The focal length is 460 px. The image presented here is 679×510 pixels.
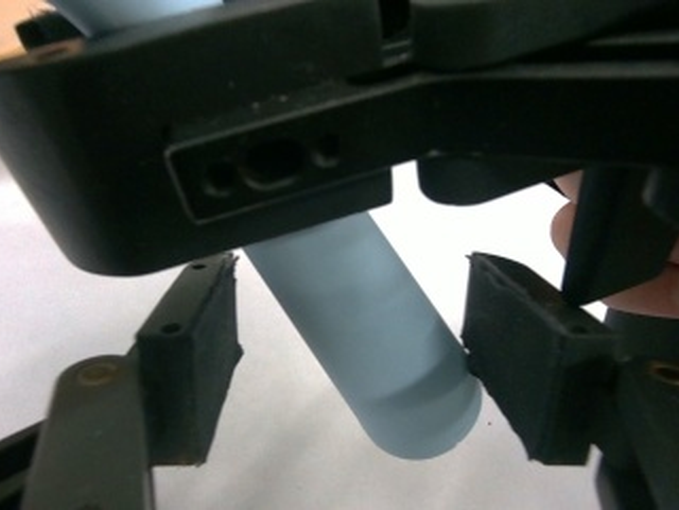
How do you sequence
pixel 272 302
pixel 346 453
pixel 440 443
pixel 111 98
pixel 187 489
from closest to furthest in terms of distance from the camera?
pixel 111 98 → pixel 440 443 → pixel 187 489 → pixel 346 453 → pixel 272 302

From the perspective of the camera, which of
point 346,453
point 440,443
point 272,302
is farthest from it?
point 272,302

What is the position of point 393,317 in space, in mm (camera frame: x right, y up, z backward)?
(9, -10, -75)

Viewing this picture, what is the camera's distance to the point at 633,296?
0.085 m

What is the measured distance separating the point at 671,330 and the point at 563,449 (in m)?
0.042

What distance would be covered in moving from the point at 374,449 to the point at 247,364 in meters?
0.057

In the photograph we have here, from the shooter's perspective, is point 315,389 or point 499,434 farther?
point 499,434

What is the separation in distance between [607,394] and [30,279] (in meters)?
0.172

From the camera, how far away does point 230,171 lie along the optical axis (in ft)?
0.126

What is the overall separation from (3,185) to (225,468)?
142 mm

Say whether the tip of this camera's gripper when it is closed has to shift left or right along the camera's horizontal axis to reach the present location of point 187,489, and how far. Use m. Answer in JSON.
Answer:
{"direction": "left", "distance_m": 0.048}

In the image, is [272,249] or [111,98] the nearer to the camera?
[111,98]

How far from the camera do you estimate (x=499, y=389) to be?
0.295ft

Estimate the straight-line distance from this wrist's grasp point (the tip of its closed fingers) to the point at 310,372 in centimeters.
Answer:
8.0

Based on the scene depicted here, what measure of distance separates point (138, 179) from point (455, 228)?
11.45 inches

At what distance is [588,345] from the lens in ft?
0.236

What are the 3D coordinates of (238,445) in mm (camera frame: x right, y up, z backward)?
(-33, -62, -149)

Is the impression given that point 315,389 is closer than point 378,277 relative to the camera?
No

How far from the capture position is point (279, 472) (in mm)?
149

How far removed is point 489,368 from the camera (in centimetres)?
8.9

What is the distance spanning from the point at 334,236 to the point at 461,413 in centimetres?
4.6

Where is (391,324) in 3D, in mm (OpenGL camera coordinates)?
(8, -11, -75)

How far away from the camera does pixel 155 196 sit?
0.039 m

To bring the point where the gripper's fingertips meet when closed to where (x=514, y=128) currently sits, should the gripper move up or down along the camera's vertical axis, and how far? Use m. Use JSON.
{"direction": "up", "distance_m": 0.018}

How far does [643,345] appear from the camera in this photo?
104 mm

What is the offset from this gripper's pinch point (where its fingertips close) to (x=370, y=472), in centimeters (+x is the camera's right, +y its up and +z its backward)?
(0.8, -7.0, -5.0)

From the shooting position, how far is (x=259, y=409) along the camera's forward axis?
6.36 inches
